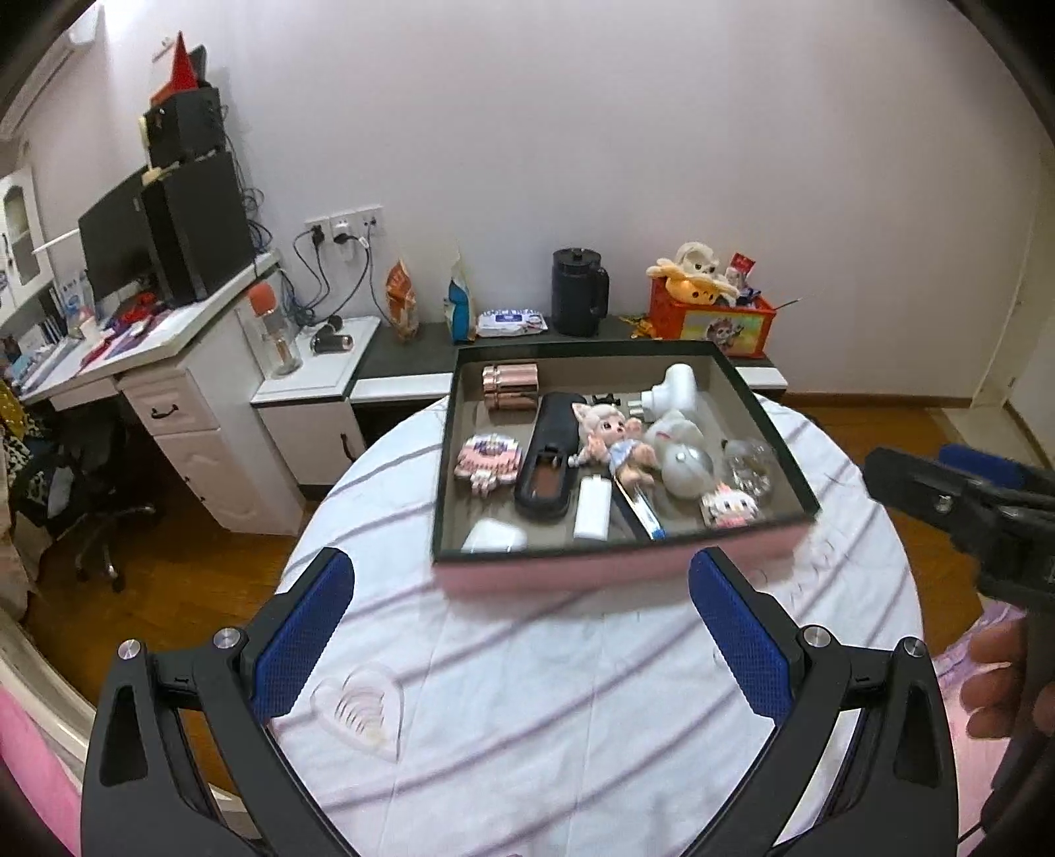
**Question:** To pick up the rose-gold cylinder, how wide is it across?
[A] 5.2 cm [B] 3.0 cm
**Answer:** A

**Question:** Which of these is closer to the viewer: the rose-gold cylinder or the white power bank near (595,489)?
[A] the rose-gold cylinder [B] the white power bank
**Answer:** B

